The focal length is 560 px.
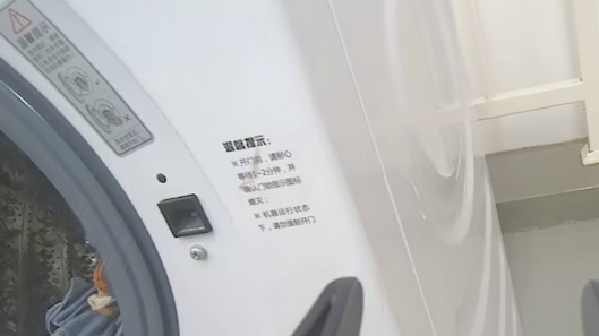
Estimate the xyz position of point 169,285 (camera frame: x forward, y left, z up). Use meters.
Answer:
(0.347, 0.074, -0.069)

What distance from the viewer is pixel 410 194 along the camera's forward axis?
34.5 cm

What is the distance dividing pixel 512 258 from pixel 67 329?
0.783 m

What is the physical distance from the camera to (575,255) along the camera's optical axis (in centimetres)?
92.6

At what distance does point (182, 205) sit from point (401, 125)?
13.6cm

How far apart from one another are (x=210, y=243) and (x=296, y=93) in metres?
0.112

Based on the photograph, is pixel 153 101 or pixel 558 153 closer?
pixel 153 101

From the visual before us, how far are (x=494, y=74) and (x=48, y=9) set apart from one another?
3.343 feet

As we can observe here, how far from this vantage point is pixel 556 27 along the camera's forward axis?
42.44 inches

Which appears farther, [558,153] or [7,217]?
[558,153]

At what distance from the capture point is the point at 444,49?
1.781 ft

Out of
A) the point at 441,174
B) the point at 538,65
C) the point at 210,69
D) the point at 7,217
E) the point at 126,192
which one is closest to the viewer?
the point at 210,69

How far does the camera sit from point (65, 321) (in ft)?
1.482

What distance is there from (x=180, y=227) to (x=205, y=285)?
37mm

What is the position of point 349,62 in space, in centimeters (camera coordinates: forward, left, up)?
(28.9, -2.5, 5.2)

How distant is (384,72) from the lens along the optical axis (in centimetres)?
34.1

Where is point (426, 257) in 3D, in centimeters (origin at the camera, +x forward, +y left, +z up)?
(35.0, -7.9, -5.6)

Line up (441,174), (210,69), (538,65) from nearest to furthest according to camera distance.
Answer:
(210,69), (441,174), (538,65)

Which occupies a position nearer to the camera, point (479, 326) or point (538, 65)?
point (479, 326)

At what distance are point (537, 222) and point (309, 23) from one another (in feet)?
3.081

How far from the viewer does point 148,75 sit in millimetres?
269

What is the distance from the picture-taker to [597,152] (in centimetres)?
107.0

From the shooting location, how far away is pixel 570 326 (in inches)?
29.91
